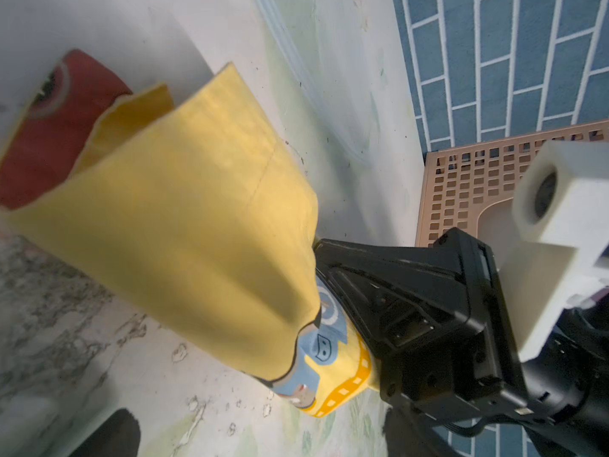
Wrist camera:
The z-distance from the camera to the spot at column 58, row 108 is 3.1 inches.
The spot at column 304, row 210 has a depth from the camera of 4.8 inches.
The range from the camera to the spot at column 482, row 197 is 21.2 inches.
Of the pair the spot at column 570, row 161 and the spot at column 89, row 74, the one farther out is the spot at column 570, row 161.
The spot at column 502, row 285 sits 6.5 inches from the camera.
